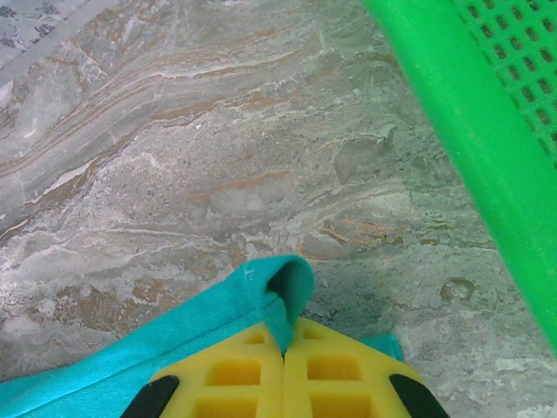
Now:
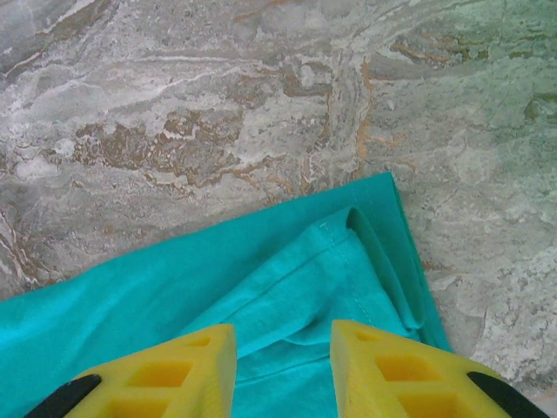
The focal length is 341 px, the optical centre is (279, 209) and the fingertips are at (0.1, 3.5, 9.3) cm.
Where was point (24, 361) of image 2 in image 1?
out of view
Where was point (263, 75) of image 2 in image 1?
[214, 250]
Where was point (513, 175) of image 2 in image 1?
[438, 353]
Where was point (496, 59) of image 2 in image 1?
[410, 245]
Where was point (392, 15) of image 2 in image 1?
[319, 202]
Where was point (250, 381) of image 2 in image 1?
out of view
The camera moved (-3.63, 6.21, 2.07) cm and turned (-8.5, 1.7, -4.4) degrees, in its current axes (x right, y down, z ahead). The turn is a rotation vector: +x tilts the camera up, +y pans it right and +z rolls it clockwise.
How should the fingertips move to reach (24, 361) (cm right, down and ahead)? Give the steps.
In image 1: out of view, so can't triangulate
Depth ≈ 23.0 cm
Right of the camera ≈ -17.4 cm
Down from the camera ≈ 10.4 cm
From the fingertips = (right, down, depth) - fingertips = (-17.4, 10.4, 23.0) - (0.1, 3.5, 9.3) = (-17.5, 6.9, 13.7) cm
Is that point where the fingertips would close? no
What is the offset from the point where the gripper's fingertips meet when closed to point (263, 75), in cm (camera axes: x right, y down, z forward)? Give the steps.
In image 1: (214, 250)
Lens distortion: small
Without the rotation = (214, 250) rotated by (8.5, -1.7, 4.4) degrees = (203, 194)
Parallax in y = 194 - 75 = 119 px
Pixels from centre = 194 - 209 = -15 px
Depth = (focal length · move down - pixels from centre · move ahead) / parallax = (341 · 6.21 - (-15) · 2.07) / 119 = (2117.61 - (-31.05)) / 119 = 2148.66 / 119 = 18.1 cm
Right of the camera = (x - centre x) · depth / focal length = (263 - 279) · 18.1 / 341 = -0.8 cm
Down from the camera = (y - centre y) · depth / focal length = (75 - 209) · 18.1 / 341 = -7.1 cm
From the fingertips = (right, down, depth) - fingertips = (-0.8, -7.1, 18.1) - (0.1, 3.5, 9.3) = (-0.9, -10.6, 8.8) cm
Is that point where the fingertips would close? no
